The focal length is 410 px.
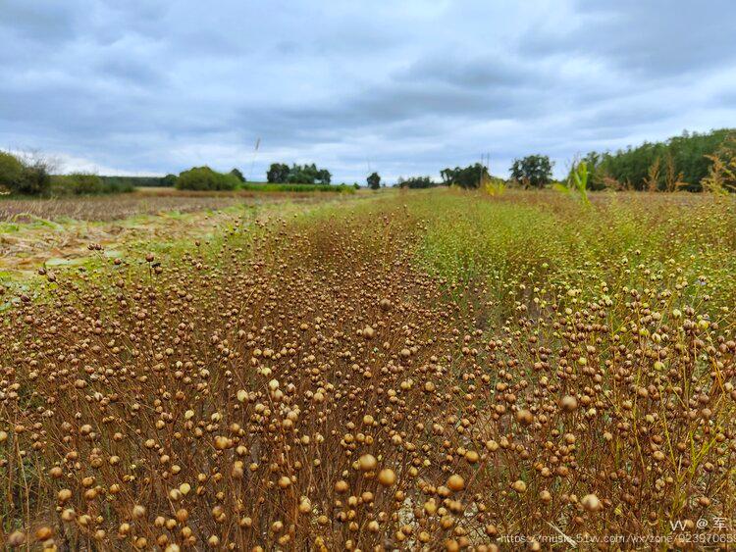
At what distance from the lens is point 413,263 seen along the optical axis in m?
4.75

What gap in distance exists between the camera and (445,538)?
1.38 m

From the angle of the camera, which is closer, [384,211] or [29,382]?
[29,382]

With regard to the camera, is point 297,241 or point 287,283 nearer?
point 287,283

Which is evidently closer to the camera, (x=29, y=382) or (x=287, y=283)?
(x=29, y=382)

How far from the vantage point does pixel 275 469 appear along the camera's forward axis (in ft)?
3.92

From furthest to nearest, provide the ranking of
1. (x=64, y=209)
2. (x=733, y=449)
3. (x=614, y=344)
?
1. (x=64, y=209)
2. (x=614, y=344)
3. (x=733, y=449)

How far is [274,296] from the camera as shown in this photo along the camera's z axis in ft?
9.05

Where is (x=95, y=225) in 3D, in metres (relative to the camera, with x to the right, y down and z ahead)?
(-5.85, -1.07, 8.73)

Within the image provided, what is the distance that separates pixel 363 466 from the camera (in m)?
1.09

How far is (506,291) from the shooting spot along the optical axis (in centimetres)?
427

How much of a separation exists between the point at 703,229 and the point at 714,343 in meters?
3.54

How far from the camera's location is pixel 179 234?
764cm

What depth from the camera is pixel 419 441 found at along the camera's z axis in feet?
7.11

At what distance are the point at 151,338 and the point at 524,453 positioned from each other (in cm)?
189

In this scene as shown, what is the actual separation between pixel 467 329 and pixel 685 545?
188 cm

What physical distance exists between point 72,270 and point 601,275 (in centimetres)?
516

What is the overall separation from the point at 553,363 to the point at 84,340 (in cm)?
292

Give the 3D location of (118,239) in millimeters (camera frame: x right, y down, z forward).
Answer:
(-4056, -590, 6602)

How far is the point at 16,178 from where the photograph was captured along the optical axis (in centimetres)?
2120

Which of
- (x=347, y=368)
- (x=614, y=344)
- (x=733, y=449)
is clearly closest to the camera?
(x=733, y=449)

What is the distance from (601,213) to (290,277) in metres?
6.03

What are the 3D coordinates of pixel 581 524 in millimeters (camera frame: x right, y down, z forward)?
(636, 740, 1211)
